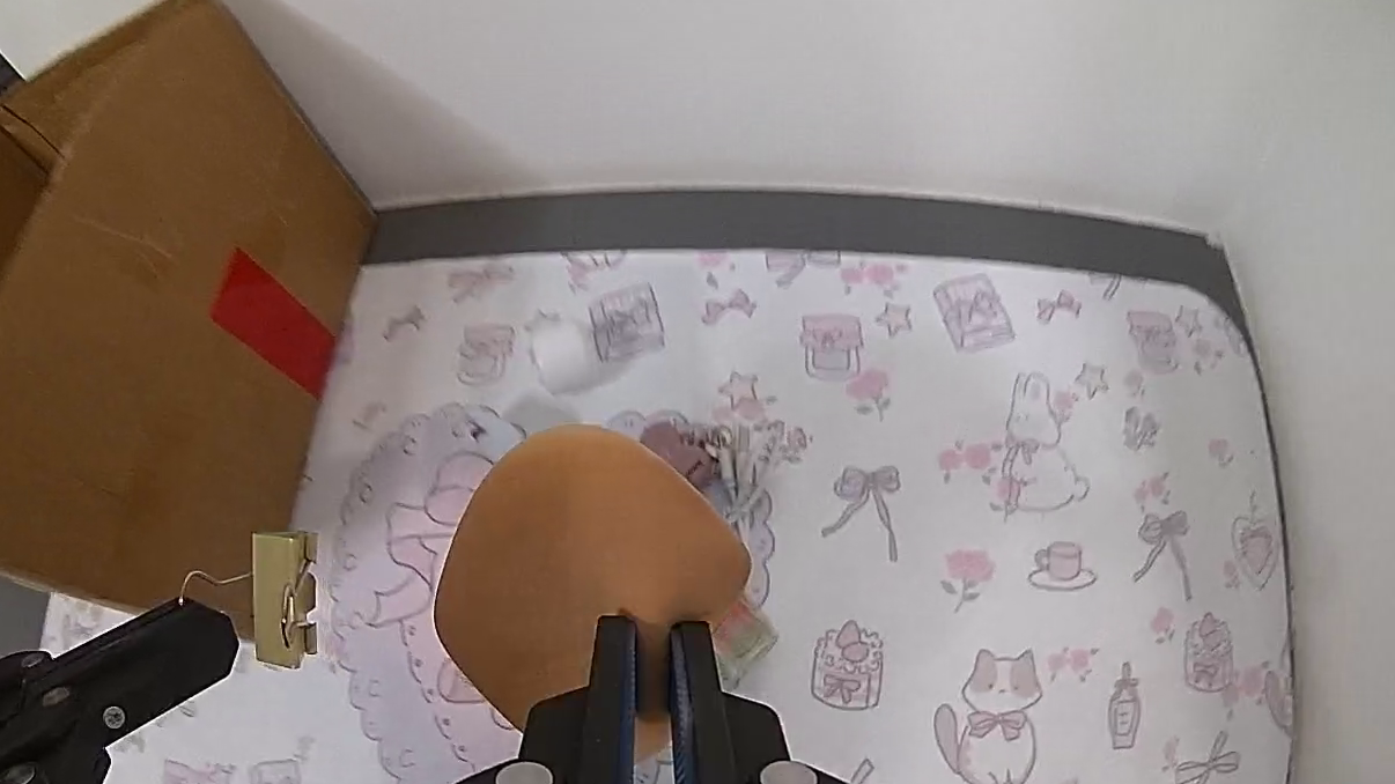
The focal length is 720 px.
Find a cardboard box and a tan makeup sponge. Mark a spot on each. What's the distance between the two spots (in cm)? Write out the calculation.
Cardboard box: pixel (94, 353), depth: about 23.5 cm
Tan makeup sponge: pixel (587, 544), depth: about 12.9 cm
Gap in the image plane: about 22.6 cm
Depth gap = 23.5 - 12.9 = 10.6 cm
Total distance = sqrt(gap in the image plane^2 + depth gap^2) = sqrt(22.6^2 + 10.6^2) = 25.0 cm
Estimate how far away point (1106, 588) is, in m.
0.283
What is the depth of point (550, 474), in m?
0.137
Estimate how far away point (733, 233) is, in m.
0.391
